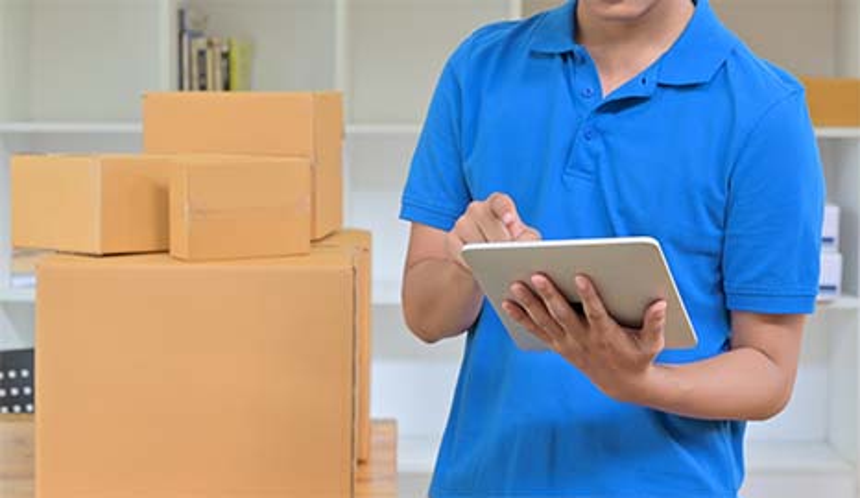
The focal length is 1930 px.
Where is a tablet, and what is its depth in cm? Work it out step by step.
Location: (591, 259)
Edge pixels: (464, 259), (680, 296)
Span in the image = √((680 − 464)² + (296 − 259)²) = 219 px
Real span ≈ 22.0 cm
Depth = focal length × real span ÷ span in the image = 1930 × 22.0 ÷ 219 = 193.9 cm
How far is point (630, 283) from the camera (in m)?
1.950
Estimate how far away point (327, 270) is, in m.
2.347
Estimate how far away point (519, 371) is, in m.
2.215
